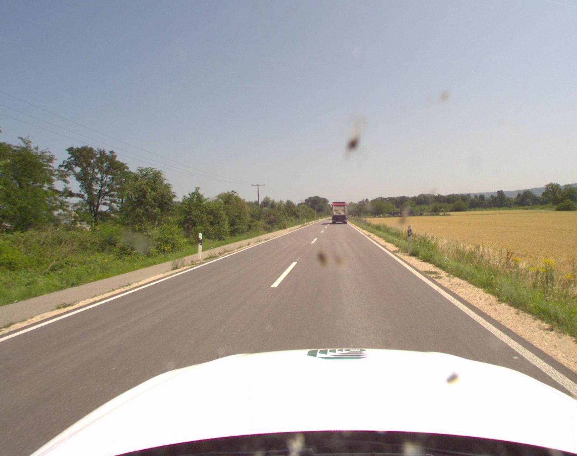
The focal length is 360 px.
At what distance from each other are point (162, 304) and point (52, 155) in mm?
49140

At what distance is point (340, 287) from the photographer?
7.45 metres

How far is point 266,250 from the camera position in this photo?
57.0ft

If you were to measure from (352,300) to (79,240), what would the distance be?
31.5m

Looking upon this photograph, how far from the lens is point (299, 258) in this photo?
1290 cm

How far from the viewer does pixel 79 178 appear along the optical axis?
54.4 meters

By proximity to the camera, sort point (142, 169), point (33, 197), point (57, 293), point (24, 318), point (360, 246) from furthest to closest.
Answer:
point (33, 197)
point (142, 169)
point (360, 246)
point (57, 293)
point (24, 318)

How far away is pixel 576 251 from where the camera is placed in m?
15.9

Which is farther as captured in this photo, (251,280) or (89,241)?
(89,241)

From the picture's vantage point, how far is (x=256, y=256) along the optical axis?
15.1 metres

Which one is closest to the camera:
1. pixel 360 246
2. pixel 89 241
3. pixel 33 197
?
pixel 360 246

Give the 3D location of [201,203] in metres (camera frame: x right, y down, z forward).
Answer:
(-6.61, -1.97, 29.16)

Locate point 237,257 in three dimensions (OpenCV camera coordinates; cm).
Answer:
(-195, 118, 1490)

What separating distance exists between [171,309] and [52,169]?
47.4 metres

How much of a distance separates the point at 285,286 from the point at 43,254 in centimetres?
2510

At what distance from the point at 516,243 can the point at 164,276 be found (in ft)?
64.5

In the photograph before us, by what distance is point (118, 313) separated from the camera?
673 cm

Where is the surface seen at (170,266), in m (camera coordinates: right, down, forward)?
(-4.80, 1.54, 15.75)

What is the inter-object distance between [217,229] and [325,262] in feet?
59.2

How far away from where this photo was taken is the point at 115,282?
40.2 ft

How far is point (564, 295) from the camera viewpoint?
626cm

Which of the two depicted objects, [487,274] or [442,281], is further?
[487,274]

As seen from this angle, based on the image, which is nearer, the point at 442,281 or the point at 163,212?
the point at 442,281
